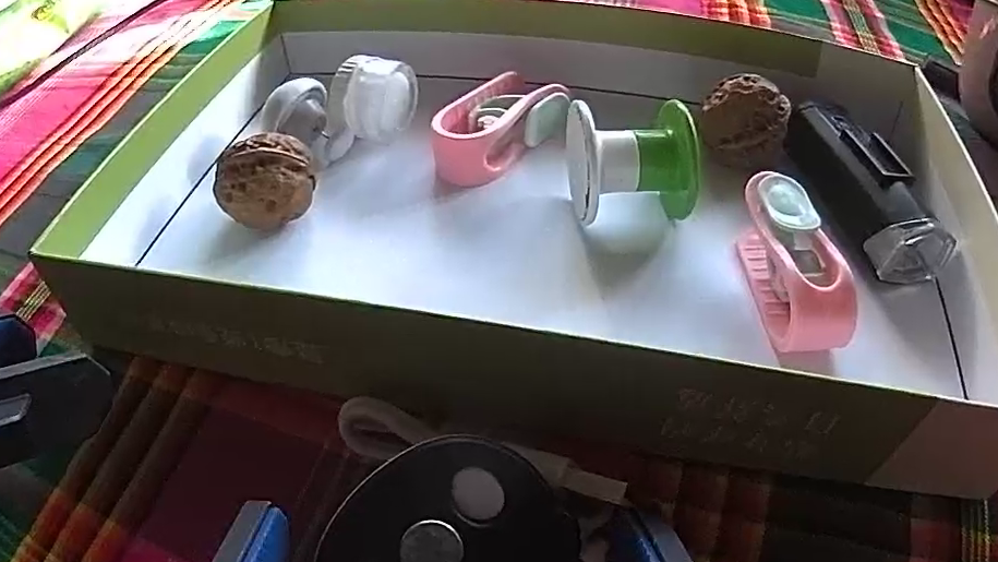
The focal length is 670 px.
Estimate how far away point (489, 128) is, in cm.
18.7
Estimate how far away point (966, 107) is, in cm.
20.2
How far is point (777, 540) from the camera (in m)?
0.123
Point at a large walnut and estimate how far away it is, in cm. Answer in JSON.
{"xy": [265, 177], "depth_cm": 17.5}
